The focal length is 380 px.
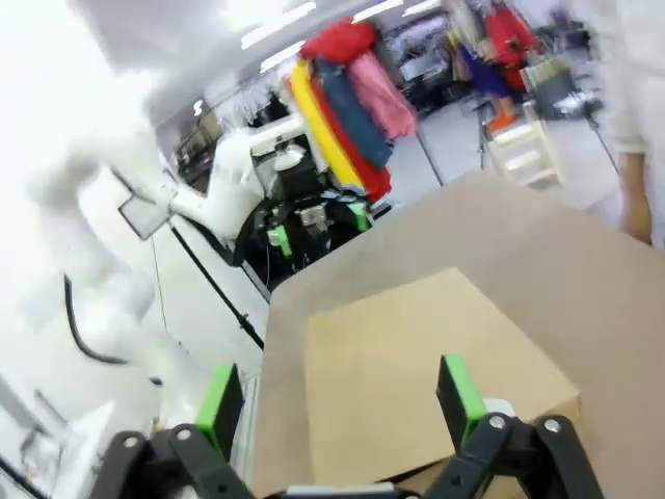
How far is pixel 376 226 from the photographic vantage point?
90.3 centimetres

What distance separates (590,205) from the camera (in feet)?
6.151

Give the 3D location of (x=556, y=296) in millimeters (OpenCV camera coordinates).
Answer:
(272, 47, 402)

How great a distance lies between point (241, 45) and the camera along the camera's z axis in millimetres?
4402

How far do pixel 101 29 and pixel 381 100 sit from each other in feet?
7.105

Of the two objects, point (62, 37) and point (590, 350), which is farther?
point (62, 37)

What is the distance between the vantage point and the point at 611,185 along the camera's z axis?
74.05 inches

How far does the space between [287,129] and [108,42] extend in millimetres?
2941

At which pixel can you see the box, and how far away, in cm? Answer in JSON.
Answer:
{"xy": [416, 365], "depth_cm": 32.4}

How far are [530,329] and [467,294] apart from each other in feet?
0.328

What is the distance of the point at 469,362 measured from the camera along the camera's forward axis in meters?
0.295

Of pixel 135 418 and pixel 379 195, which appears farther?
pixel 379 195

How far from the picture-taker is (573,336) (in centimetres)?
34.1

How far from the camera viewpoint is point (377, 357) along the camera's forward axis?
0.359 meters

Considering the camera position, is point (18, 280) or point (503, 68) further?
point (503, 68)

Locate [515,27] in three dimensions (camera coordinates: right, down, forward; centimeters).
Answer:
(193.6, -243.5, 312.9)

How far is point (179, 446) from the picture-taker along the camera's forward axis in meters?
0.092

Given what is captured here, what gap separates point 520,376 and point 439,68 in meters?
7.643
